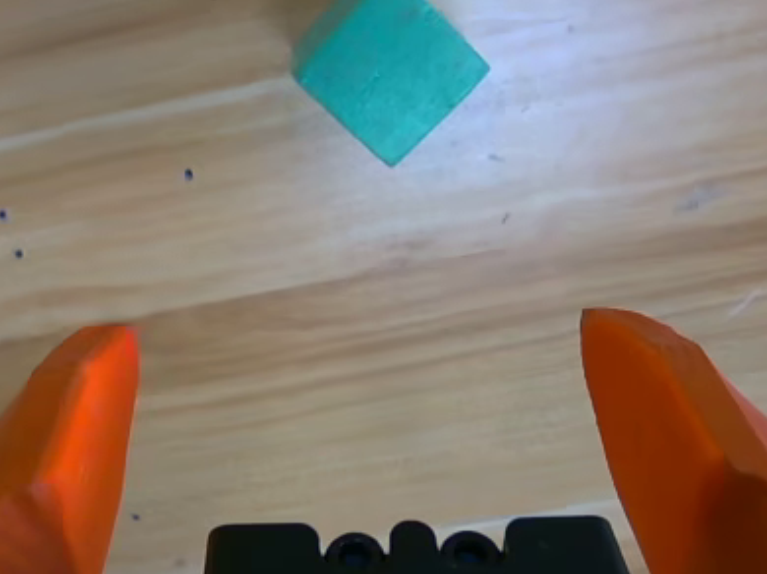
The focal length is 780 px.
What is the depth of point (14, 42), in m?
0.248
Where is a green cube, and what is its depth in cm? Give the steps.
Pixel: (382, 59)
Opposite edges: (334, 115), (437, 12)
Span in the image = sqrt((437 - 334)^2 + (115 - 12)^2) = 146 px
True span: about 3.9 cm
Depth = focal length * true span / span in the image = 780 * 3.9 / 146 = 20.8 cm
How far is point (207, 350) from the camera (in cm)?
30.8
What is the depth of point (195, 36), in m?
0.249
